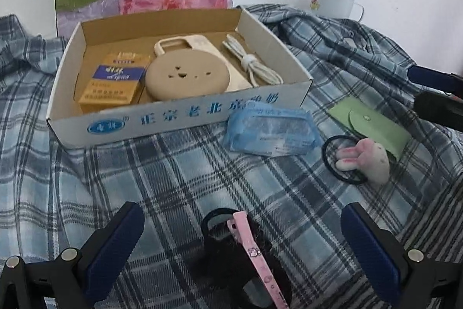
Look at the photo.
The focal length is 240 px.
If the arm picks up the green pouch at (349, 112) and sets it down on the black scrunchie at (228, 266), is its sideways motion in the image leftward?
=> yes
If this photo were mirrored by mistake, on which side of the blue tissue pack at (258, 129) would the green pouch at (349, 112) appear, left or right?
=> left
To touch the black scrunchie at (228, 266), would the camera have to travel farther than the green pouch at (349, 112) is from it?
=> no
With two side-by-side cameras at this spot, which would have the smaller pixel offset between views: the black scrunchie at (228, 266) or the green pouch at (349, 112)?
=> the green pouch
